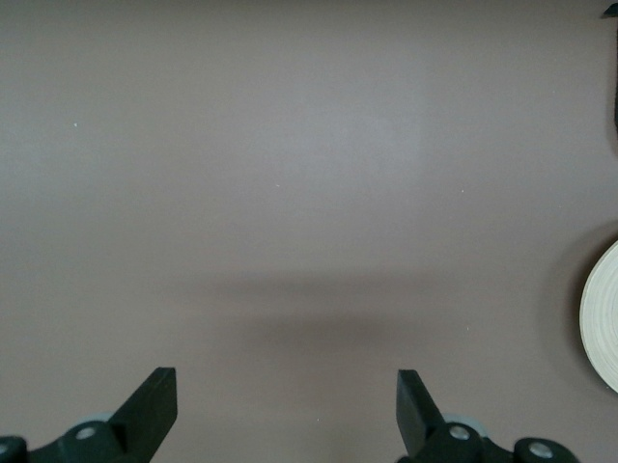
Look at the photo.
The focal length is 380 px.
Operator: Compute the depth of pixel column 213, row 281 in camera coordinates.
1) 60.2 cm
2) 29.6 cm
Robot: 1)
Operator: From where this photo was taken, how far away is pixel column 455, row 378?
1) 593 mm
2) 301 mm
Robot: 1)
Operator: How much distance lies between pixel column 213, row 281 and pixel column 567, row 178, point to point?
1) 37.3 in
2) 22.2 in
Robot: 2)
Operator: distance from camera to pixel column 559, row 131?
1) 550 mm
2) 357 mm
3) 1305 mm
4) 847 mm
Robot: 1)
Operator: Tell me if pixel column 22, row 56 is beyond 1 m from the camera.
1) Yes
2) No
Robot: 2)
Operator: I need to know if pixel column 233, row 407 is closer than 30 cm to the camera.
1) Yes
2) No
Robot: 2)
